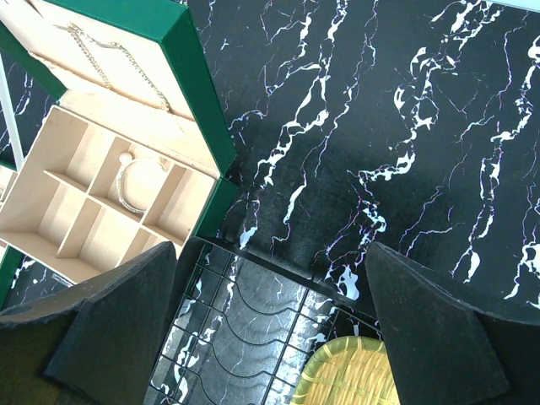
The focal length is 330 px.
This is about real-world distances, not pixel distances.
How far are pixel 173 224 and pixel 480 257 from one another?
0.34 meters

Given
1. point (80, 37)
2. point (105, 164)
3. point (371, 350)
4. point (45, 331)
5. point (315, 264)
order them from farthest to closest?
1. point (105, 164)
2. point (315, 264)
3. point (371, 350)
4. point (80, 37)
5. point (45, 331)

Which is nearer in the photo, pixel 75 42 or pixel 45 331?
pixel 45 331

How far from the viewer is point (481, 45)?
0.36 meters

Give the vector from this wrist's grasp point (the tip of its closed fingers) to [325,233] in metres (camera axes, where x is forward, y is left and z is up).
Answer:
(0.218, -0.059, -0.011)

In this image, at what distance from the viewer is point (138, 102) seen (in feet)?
1.01

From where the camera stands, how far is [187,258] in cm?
34.9

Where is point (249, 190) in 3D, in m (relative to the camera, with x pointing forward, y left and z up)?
(0.389, 0.028, 0.019)

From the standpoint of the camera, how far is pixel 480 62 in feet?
1.18

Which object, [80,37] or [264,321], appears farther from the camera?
[264,321]

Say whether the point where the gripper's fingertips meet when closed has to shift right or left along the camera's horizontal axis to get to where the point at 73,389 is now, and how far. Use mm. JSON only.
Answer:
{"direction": "left", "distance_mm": 43}

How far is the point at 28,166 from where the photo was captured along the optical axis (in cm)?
37.8

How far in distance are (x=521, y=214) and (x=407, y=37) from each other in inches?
9.06

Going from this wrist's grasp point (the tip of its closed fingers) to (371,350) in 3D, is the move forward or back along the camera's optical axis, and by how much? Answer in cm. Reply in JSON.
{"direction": "forward", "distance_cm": 14.7}

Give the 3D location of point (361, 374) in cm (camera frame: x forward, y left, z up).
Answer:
(30.9, -8.3, -15.8)

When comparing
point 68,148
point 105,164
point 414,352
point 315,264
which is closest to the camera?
point 414,352

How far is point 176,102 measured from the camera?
11.10 inches

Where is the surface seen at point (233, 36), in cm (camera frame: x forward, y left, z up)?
(41.6, 5.1, 21.5)

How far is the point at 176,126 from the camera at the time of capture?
12.15 inches

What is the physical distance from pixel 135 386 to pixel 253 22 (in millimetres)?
424

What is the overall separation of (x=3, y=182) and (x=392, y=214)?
0.51 meters

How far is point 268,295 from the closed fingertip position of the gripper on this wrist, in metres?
0.24

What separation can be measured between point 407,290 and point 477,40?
0.38m

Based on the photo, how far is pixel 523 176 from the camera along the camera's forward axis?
33.8 centimetres

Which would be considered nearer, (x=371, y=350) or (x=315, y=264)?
(x=371, y=350)

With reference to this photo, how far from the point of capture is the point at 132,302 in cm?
10.2

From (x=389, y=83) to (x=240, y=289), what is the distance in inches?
11.39
